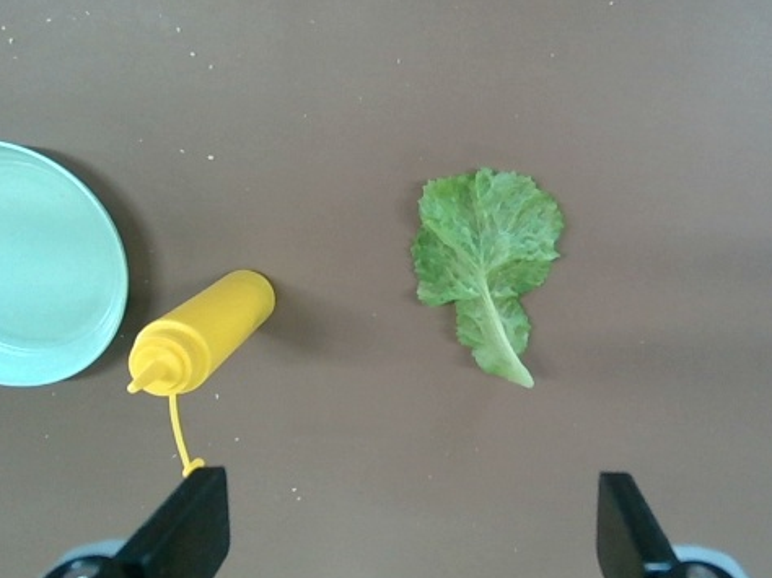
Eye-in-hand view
### Should the gripper go up or down in the frame to approach the green lettuce leaf?
up

### Is the yellow squeeze bottle close enough for the gripper's fingertips, given they can travel 20 cm at most? Yes or no?
No

### To bring the yellow squeeze bottle to the green lettuce leaf, should the robot move it toward the left or the right side of the image?
right

